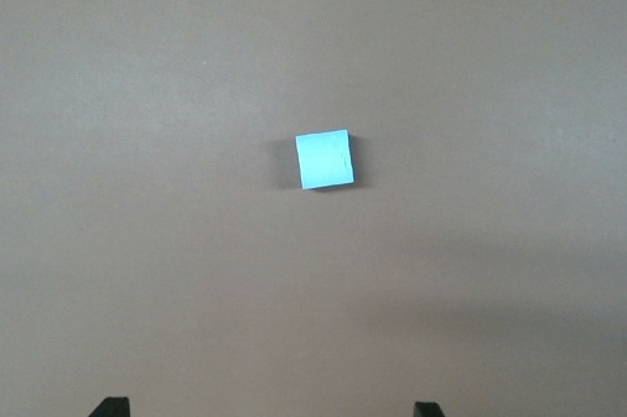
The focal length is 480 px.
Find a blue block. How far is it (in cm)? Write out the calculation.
Location: (325, 152)
Edge pixels: (321, 132), (328, 186)
Span in the image = sqrt((328 - 321)^2 + (186 - 132)^2) = 54 px
True span: about 6.1 cm
Distance = focal length * true span / span in the image = 480 * 6.1 / 54 = 54.2 cm
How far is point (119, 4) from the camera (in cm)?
58.9
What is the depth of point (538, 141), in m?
0.587
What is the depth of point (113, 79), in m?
0.602
